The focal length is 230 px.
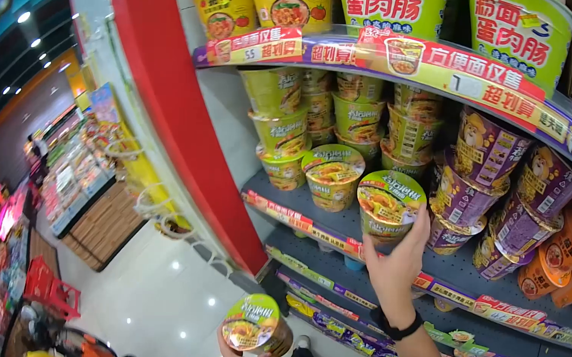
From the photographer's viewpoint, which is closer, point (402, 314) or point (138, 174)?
point (402, 314)

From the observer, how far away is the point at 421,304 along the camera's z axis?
0.537 metres

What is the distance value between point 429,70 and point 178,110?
17.03 inches

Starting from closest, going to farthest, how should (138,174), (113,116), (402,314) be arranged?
(402,314)
(113,116)
(138,174)

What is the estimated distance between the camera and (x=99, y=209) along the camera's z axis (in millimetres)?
1615

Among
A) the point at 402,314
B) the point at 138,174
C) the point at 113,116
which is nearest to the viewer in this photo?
the point at 402,314

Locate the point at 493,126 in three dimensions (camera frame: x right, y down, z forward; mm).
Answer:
(254, -72, 195)

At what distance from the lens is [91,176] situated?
5.471 ft

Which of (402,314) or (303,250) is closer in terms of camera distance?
(402,314)

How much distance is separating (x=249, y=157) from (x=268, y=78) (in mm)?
267

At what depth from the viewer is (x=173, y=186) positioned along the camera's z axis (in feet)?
2.157

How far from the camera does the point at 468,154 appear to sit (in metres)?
0.254

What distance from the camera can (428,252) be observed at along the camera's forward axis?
39.7cm

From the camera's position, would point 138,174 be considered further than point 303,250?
Yes

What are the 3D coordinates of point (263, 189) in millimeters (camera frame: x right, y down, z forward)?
(-60, 29, 623)

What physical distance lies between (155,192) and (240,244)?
468 millimetres

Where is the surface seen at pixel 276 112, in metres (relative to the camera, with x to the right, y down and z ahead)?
(-0.020, -0.131, 0.448)

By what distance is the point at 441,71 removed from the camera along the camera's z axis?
0.162 m

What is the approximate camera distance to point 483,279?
31.7 cm

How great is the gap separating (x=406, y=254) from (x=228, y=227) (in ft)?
1.571

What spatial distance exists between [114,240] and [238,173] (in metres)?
2.272

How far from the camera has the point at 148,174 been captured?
80.2 cm

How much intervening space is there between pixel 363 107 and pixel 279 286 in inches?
40.89
